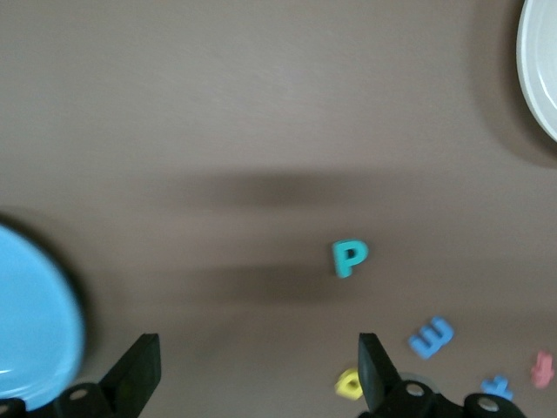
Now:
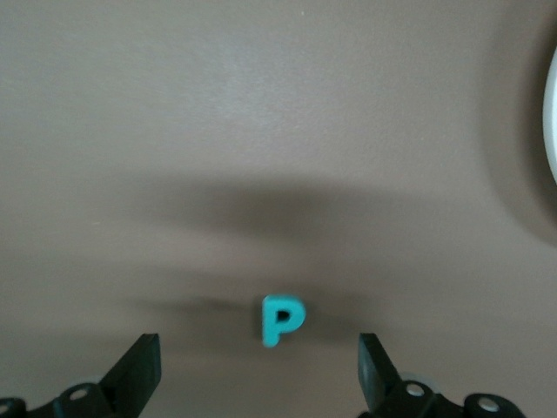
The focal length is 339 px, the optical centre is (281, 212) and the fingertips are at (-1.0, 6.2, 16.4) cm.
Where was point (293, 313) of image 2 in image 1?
[358, 250]
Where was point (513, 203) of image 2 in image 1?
[508, 140]
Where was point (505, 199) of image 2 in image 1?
[501, 138]
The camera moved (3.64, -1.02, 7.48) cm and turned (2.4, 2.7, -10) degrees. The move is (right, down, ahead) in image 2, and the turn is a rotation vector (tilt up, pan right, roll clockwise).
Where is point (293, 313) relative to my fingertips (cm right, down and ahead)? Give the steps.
In image 1: (358, 250)
Lens distortion: small
Corrected for the turn = (358, 250) rotated by (-2.4, -2.7, 10) degrees = (333, 275)
Shift in x = 333 - 293 = 40 px
Pixels from centre = 333 - 281 = 52 px
Depth = (focal length * move right - pixels from centre * move ahead) / shift = (339 * 3.64 - 52 * 7.48) / 40 = (1233.96 - 388.96) / 40 = 845 / 40 = 21.1 cm
Right of the camera = (x - centre x) * depth / focal length = (293 - 281) * 21.1 / 339 = 0.7 cm
Down from the camera = (y - centre y) * depth / focal length = (313 - 212) * 21.1 / 339 = 6.3 cm
Offset = (right, down, depth) - fingertips = (0.7, 6.3, 21.1) - (-1.0, 6.2, 16.4) = (1.7, 0.1, 4.7) cm
Between the fingers? no
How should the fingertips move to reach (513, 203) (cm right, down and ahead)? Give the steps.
In image 1: (508, 140)
Lens distortion: small, but the point shifts too little to triangulate reliably
Depth ~ 20.7 cm
Right of the camera ~ 14.4 cm
Down from the camera ~ -0.6 cm
Offset = (right, down, depth) - fingertips = (14.4, -0.6, 20.7) - (-1.0, 6.2, 16.4) = (15.4, -6.8, 4.3) cm
Between the fingers? no
